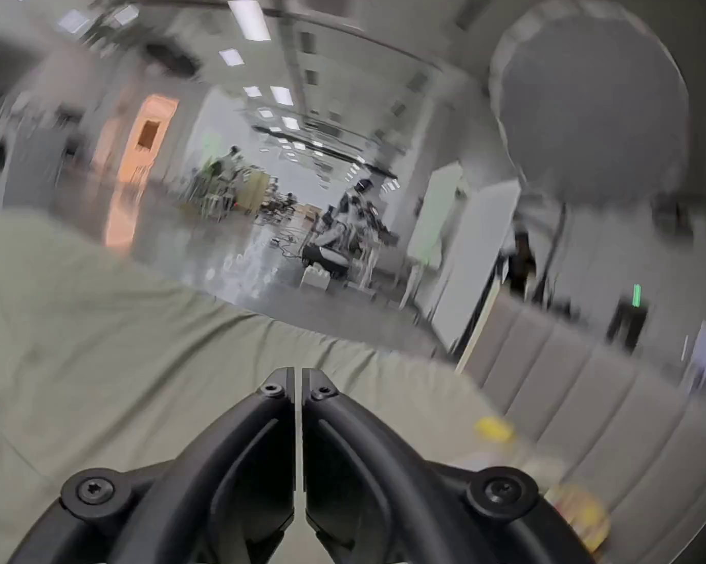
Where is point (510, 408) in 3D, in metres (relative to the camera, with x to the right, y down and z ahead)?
(0.490, 0.391, 0.770)

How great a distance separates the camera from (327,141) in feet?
16.842

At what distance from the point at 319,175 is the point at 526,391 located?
5233 millimetres

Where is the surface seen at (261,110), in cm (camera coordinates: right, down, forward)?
(-170.9, -336.9, 479.9)

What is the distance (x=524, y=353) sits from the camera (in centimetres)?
80.5

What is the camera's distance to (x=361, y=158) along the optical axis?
5.243 m

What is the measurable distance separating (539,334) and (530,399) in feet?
0.646

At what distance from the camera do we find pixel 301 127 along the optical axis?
5013 mm

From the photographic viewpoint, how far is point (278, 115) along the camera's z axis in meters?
4.881

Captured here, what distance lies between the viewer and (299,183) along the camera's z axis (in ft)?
17.038

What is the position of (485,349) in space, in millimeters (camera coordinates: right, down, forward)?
(498, 255, 1014)

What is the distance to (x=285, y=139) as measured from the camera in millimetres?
5024

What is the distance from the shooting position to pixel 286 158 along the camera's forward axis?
16.702 feet

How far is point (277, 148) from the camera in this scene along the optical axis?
5.023 meters
